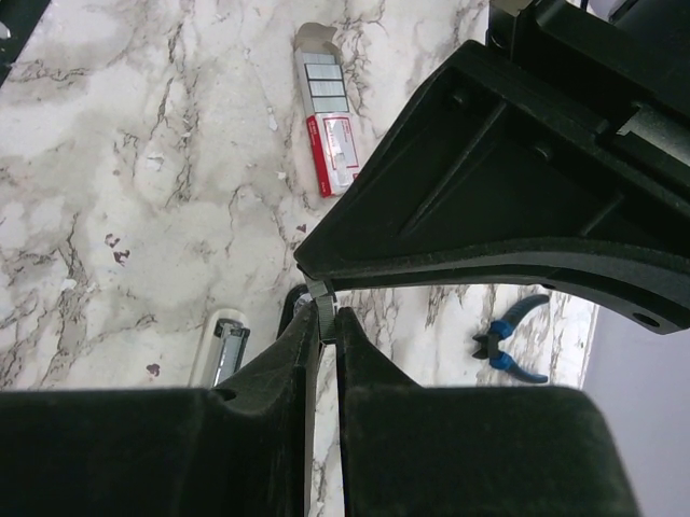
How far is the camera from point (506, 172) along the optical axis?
0.123 m

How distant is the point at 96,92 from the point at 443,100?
242mm

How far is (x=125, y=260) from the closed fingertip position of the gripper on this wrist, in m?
0.190

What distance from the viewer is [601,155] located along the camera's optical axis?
0.344 ft

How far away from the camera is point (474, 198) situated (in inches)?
4.91

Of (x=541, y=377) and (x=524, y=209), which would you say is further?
(x=541, y=377)

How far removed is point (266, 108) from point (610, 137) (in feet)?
0.913

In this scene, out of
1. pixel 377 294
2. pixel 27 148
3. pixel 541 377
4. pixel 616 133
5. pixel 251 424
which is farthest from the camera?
pixel 541 377

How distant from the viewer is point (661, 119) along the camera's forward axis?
0.102m

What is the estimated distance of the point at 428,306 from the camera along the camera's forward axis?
0.433 metres

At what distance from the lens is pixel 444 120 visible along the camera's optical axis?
5.16 inches

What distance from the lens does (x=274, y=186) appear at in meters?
0.337

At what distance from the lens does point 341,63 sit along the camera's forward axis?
373mm

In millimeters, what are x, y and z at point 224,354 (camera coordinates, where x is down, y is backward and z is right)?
(64, -287, -84)

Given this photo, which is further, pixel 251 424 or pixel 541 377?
pixel 541 377

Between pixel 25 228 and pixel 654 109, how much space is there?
0.302m

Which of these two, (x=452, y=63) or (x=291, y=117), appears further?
(x=291, y=117)

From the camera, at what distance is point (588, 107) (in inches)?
4.53

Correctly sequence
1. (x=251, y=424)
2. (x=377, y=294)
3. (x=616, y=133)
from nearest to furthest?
(x=251, y=424) → (x=616, y=133) → (x=377, y=294)

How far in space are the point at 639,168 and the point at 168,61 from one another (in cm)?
29.7

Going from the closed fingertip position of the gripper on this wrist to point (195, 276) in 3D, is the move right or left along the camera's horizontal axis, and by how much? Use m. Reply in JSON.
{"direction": "left", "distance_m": 0.103}

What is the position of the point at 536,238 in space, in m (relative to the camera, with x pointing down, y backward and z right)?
(-0.006, -0.111, 0.050)

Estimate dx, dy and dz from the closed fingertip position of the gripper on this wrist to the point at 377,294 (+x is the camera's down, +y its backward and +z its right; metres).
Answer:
(0.011, -0.247, 0.033)

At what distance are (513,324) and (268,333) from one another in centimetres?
29.5

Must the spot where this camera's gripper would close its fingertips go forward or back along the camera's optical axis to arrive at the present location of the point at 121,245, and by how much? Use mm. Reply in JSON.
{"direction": "forward", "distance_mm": 125}

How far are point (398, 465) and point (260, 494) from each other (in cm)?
4.1

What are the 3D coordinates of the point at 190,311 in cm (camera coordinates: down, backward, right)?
(3.6, -29.9, -11.2)
